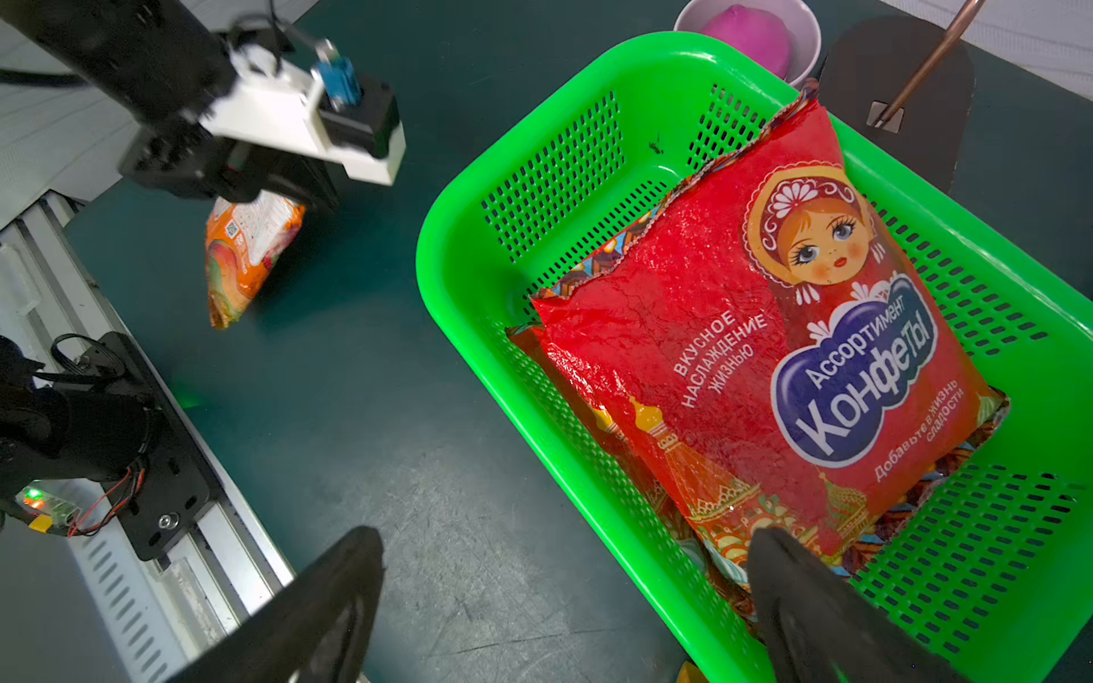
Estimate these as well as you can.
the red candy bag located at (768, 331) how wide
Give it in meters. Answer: Looks like 0.190 m.
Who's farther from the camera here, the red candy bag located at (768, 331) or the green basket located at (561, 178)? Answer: The more distant is the green basket.
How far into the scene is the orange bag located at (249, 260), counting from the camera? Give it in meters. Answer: Maybe 0.323 m.
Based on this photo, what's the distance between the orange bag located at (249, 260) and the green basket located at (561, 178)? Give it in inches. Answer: I'd say 10.6 in.
